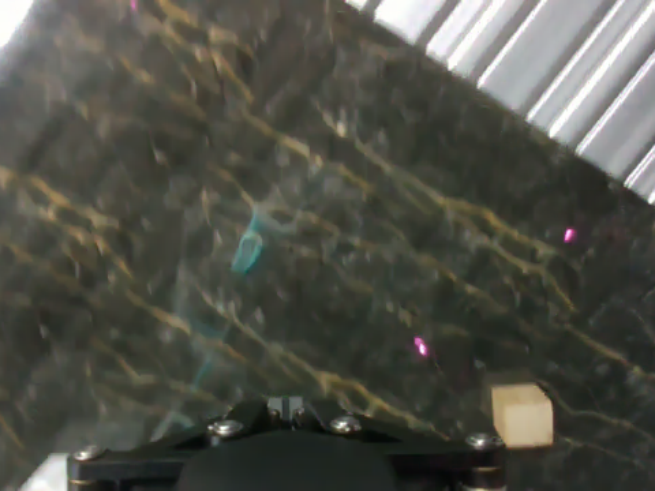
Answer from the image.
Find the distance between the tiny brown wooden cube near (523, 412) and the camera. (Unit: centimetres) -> Approximately 39.4 cm
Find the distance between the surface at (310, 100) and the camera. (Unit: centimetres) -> Approximately 35.4 cm
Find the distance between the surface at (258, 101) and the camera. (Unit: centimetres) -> Approximately 35.4 cm
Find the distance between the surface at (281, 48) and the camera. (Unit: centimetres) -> Approximately 34.7 cm
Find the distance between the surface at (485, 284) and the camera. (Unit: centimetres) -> Approximately 38.3 cm
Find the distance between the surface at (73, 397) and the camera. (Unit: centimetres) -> Approximately 41.1 cm
